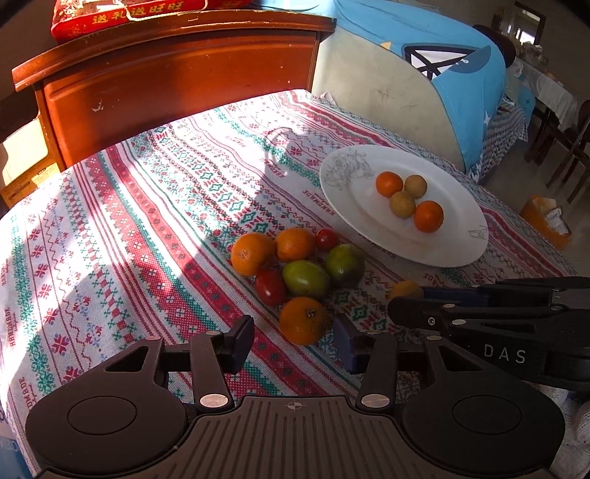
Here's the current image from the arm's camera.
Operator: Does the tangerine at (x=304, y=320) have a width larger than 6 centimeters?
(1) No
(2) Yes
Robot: (1) No
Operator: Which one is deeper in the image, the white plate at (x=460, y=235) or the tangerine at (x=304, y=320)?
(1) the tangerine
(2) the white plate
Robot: (2) the white plate
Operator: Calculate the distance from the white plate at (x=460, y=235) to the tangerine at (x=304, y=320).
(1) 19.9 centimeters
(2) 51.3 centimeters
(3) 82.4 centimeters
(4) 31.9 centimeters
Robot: (1) 19.9 centimeters
